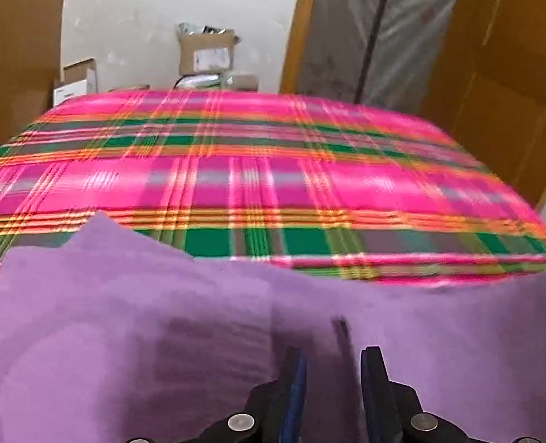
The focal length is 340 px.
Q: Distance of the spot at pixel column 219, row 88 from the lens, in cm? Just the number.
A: 112.8
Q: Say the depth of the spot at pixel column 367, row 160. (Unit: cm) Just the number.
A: 42.1
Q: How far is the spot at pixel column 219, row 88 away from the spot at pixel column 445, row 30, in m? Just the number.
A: 1.282
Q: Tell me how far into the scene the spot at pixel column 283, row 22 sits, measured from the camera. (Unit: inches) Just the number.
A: 47.6
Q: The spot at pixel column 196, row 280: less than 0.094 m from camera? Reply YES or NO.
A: NO
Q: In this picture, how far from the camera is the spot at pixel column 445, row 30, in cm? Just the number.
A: 148.9
